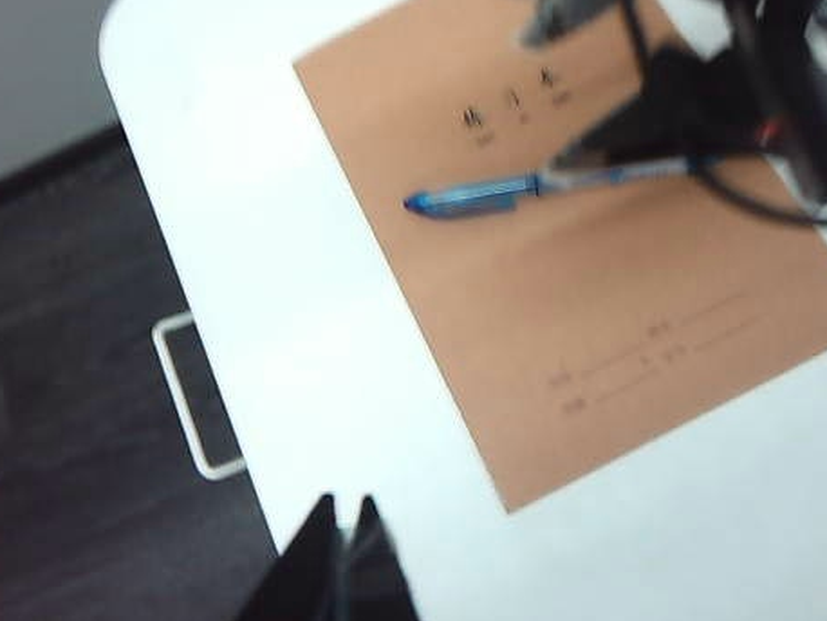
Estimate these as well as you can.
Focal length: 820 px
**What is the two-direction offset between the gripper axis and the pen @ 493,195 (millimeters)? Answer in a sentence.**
In the gripper's own frame, pointing the fingers straight at the pen @ 493,195 calls for a shift of 40 mm right and 109 mm down.

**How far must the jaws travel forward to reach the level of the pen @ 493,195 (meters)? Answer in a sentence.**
The approach depth from the fingertips to the pen @ 493,195 is about 0.280 m.

